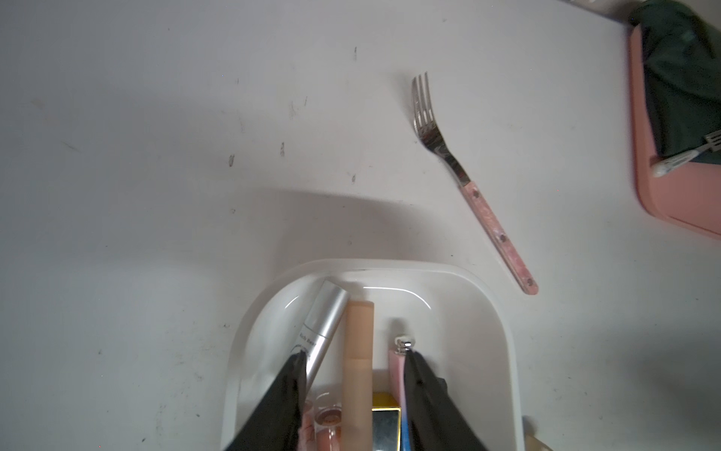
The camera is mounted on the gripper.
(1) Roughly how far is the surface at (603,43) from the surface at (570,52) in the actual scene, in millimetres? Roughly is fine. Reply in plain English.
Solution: The surface at (570,52) lies at a distance from the surface at (603,43) of about 65 mm.
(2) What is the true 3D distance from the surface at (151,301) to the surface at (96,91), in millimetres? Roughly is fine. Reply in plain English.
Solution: The segment joining the surface at (151,301) and the surface at (96,91) has a length of 149 mm.
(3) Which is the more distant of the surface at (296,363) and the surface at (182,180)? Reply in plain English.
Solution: Between the surface at (296,363) and the surface at (182,180), the greater distance from the camera belongs to the surface at (182,180).
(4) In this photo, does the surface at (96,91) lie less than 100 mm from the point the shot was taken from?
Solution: No
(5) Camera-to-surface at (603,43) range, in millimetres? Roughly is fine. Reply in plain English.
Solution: The depth of the surface at (603,43) is 333 mm.
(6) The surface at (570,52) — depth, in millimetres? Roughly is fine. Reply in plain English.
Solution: The distance between the lens and the surface at (570,52) is 315 mm.
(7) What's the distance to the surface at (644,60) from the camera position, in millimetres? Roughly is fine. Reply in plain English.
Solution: The z-distance from the camera to the surface at (644,60) is 321 mm.
